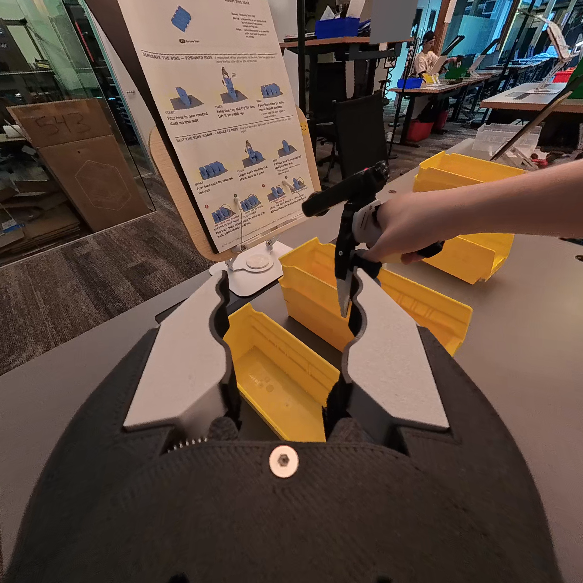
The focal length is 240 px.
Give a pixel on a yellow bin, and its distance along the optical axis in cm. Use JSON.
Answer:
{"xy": [277, 378], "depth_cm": 42.1}

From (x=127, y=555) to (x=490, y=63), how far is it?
24.799ft

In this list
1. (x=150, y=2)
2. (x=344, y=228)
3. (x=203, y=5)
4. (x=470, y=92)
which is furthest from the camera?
(x=470, y=92)

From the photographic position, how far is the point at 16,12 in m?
3.23

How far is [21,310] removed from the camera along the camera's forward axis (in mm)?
1598

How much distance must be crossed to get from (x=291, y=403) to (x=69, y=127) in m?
2.65

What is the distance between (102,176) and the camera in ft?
7.00

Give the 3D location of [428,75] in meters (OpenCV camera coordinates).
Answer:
(2.049, -3.240, 3.664)

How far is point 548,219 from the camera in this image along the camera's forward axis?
0.19 metres

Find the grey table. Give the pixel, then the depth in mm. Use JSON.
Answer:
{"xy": [520, 347], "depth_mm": 452}

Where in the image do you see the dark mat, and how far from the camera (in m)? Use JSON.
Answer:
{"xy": [271, 302], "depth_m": 0.557}

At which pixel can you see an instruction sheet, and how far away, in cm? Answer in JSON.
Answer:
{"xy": [220, 126], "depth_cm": 41.8}

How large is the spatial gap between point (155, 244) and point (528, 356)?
237.8 cm

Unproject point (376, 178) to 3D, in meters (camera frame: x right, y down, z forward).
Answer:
(0.098, -0.130, 0.283)

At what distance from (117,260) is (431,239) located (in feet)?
7.60

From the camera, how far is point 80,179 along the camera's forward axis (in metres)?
2.04

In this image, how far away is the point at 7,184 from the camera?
2203 millimetres

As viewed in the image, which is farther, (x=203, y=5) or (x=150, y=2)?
(x=203, y=5)

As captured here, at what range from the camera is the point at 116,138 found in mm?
2142

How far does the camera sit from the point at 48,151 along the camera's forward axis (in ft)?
6.05

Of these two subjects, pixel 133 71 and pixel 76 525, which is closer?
pixel 76 525
